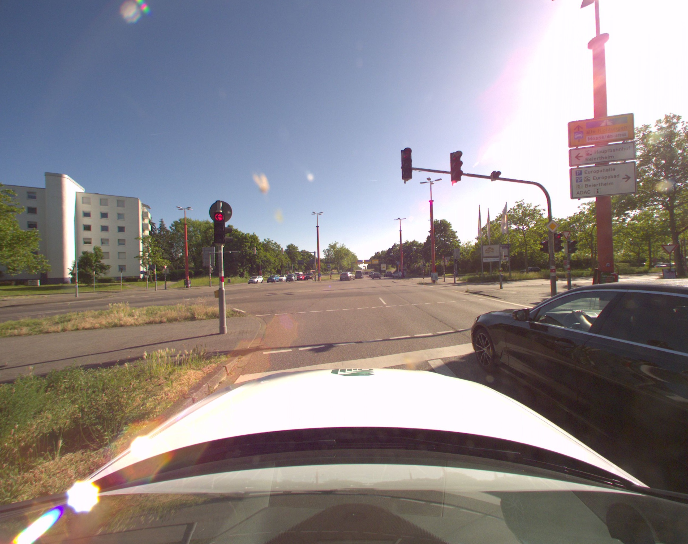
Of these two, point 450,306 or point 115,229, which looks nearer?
point 450,306

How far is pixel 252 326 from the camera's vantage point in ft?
25.3

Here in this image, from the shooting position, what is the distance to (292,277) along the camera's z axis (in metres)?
51.2

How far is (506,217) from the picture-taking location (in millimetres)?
33731

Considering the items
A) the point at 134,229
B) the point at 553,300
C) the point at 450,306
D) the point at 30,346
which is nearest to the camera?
the point at 553,300

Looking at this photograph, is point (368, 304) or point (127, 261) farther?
point (127, 261)

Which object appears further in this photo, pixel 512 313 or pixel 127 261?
pixel 127 261

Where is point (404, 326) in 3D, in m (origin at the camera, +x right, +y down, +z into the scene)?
(1.60, 1.57, 7.36)

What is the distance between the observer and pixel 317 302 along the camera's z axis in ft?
44.6

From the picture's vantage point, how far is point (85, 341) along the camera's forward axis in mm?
6553

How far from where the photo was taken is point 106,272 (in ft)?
178

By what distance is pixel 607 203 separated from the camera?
88.4 ft

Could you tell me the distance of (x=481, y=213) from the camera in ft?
114

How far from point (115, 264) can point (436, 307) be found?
69245 millimetres

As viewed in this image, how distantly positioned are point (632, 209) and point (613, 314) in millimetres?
32235

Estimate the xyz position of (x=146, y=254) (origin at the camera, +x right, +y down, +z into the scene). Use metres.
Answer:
(-38.13, -2.95, 48.60)

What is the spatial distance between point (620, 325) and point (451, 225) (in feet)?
223

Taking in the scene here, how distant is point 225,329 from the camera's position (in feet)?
22.5

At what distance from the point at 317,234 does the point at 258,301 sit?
34.9 metres

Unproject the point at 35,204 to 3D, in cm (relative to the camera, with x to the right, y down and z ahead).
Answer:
(-5978, -1243, 4919)

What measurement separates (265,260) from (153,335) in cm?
7176

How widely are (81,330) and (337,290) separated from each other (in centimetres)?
1512

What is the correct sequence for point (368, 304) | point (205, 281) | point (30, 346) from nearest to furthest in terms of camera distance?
point (30, 346)
point (368, 304)
point (205, 281)
